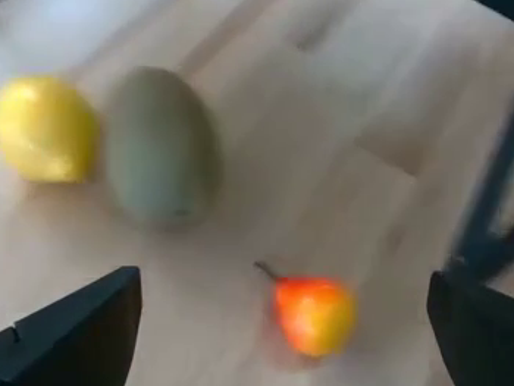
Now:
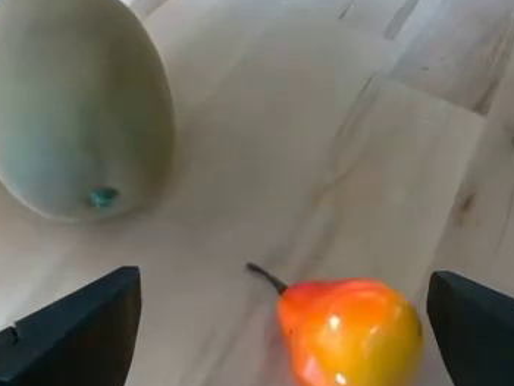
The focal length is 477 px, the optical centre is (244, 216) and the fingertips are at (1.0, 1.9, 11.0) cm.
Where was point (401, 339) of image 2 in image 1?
[345, 313]
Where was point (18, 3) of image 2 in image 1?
[142, 95]
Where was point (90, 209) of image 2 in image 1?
[169, 219]
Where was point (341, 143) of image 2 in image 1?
[321, 186]
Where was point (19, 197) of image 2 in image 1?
[131, 209]
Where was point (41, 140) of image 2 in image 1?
[154, 181]
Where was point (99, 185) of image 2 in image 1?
[180, 208]
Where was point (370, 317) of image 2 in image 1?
[329, 300]
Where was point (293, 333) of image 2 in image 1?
[282, 305]
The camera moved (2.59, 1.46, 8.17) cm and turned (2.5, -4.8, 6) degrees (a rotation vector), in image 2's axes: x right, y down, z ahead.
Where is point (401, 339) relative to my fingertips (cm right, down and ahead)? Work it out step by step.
Match in image 1: (345, 313)
Lens distortion: small, but the point shifts too little to triangulate reliably
Estimated depth ~ 10.0 cm
Right of the camera = (x - centre x) * depth / focal length = (401 - 244) * 10.0 / 477 = 3.3 cm
Down from the camera = (y - centre y) * depth / focal length = (339 - 216) * 10.0 / 477 = 2.6 cm
Offset = (right, down, depth) - fingertips = (3.3, 2.6, 10.0) - (1.0, 1.9, 11.0) = (2.3, 0.7, -1.0) cm
Between the fingers? maybe
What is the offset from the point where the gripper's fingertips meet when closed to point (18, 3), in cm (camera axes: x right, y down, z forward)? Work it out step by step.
Match in image 1: (142, 95)
Lens distortion: small
With the camera's turn undone = (142, 95) rotated by (-2.5, 4.8, -6) degrees = (173, 127)
Shift in x = 173 - 18 = 155 px
Pixels from centre = 173 - 244 = -71 px
Depth = (focal length * move right - pixels from centre * move ahead) / shift = (477 * 2.59 - (-71) * 8.17) / 155 = (1235.43 - (-580.07)) / 155 = 1815.5 / 155 = 11.7 cm
Right of the camera = (x - centre x) * depth / focal length = (18 - 244) * 11.7 / 477 = -5.5 cm
Down from the camera = (y - centre y) * depth / focal length = (3 - 216) * 11.7 / 477 = -5.2 cm
Offset = (right, down, depth) - fingertips = (-5.5, -5.2, 11.7) - (1.0, 1.9, 11.0) = (-6.5, -7.1, 0.7) cm
Between the fingers? no
